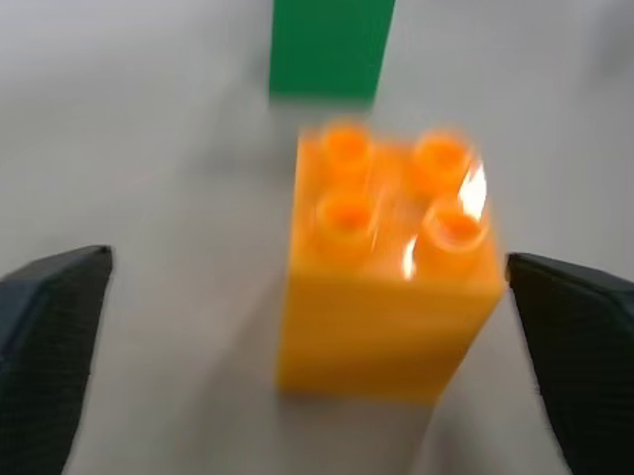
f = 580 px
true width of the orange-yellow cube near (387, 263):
0.033 m
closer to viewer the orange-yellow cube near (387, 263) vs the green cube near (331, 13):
the orange-yellow cube
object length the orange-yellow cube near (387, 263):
0.049 m
